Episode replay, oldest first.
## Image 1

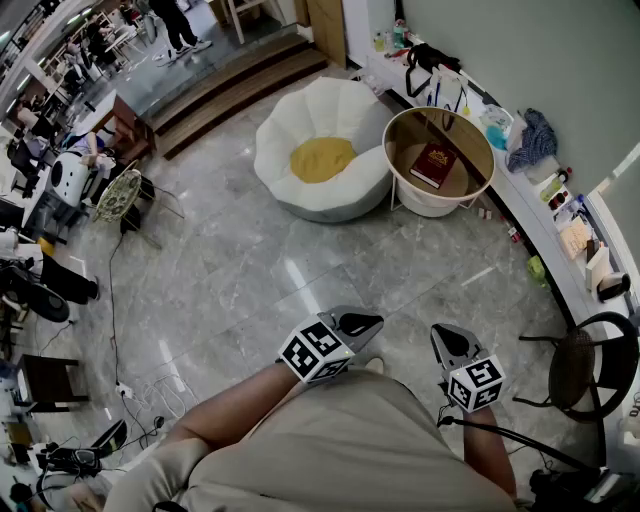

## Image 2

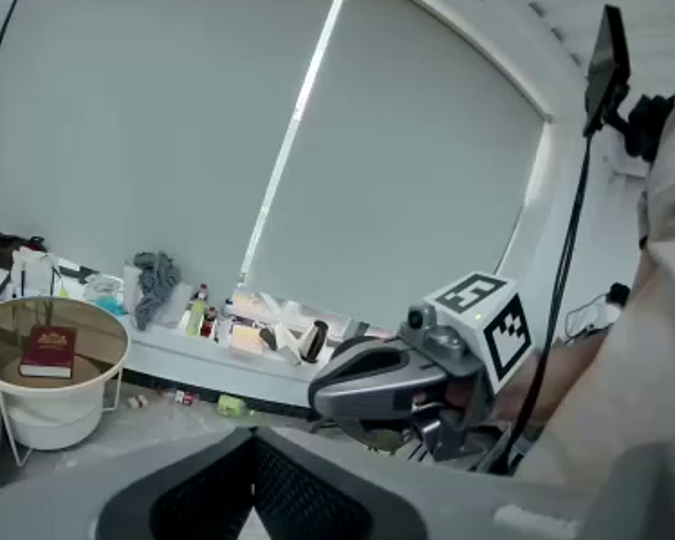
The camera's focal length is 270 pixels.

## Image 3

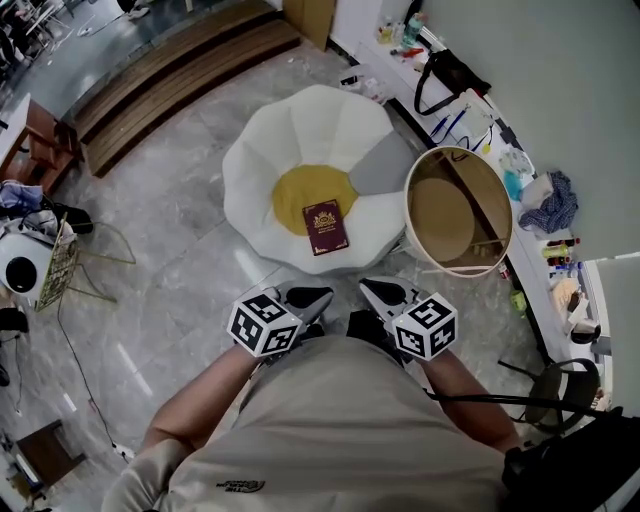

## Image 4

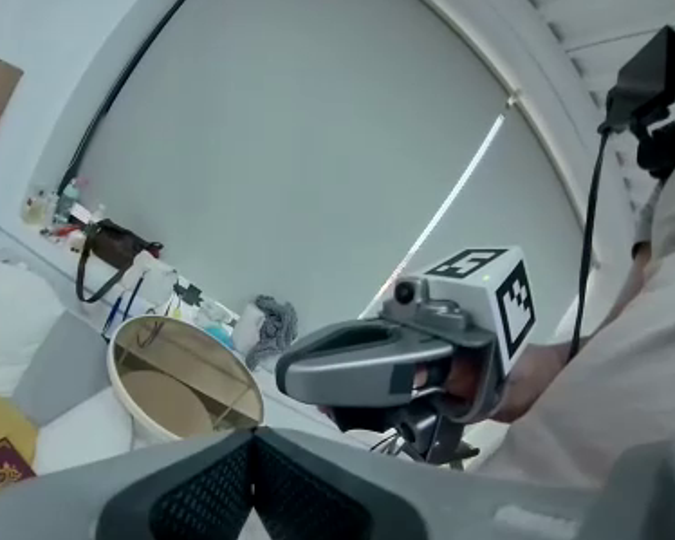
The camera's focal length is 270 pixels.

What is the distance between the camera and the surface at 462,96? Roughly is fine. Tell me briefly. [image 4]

Close to 138 cm.

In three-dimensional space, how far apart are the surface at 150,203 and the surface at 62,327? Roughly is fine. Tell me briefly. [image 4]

Best guess: 76 cm.

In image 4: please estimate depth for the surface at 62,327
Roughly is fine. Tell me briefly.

Estimated at 52 cm.

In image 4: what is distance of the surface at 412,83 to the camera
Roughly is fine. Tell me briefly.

Estimated at 131 cm.

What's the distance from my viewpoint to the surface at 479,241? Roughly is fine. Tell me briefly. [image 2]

About 157 cm.

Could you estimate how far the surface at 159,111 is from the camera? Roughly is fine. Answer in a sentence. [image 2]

Its depth is about 97 cm.

